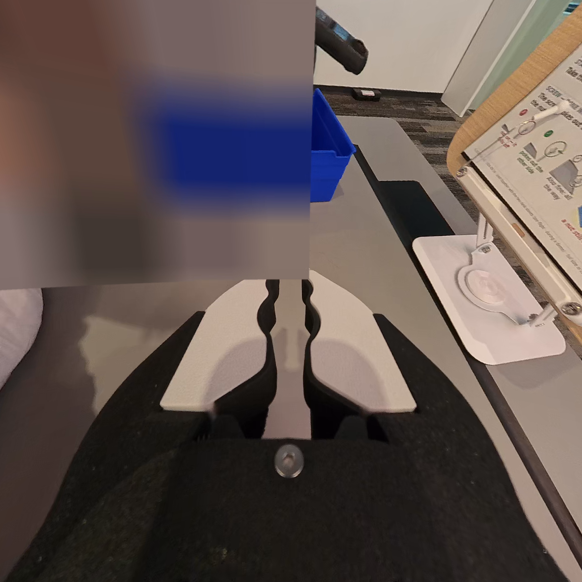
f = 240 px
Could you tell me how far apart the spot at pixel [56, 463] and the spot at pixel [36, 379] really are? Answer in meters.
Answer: ~0.089 meters
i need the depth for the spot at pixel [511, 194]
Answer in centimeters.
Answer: ~26.6 centimeters
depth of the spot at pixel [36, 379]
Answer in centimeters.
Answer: ~25.7 centimeters
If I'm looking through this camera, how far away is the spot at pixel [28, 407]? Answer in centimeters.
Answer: ~24.4 centimeters
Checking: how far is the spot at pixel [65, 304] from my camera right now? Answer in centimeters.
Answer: ~30.1 centimeters
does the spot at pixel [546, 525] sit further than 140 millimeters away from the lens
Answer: yes
